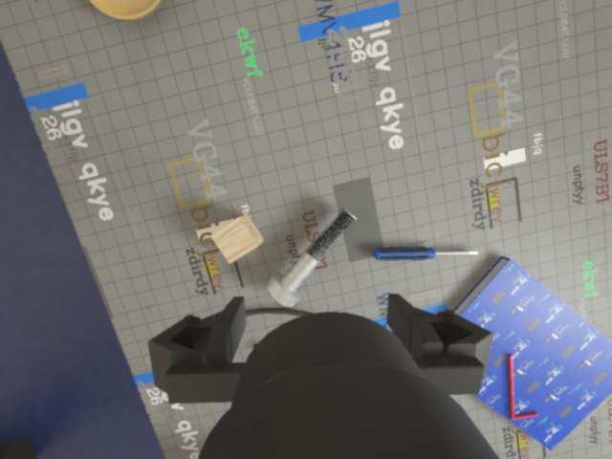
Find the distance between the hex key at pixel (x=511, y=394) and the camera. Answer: 26.5 centimetres
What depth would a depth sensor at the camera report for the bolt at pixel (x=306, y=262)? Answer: 22.5 centimetres
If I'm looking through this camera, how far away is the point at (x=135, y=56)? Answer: 22.2 centimetres
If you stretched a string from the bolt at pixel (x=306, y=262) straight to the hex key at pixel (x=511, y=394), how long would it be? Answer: 29.2 centimetres
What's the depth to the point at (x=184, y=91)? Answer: 22.7 centimetres
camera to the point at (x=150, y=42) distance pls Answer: 22.1 centimetres
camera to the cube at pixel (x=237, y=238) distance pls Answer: 21.6 centimetres
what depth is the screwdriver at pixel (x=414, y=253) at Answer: 24.1 centimetres
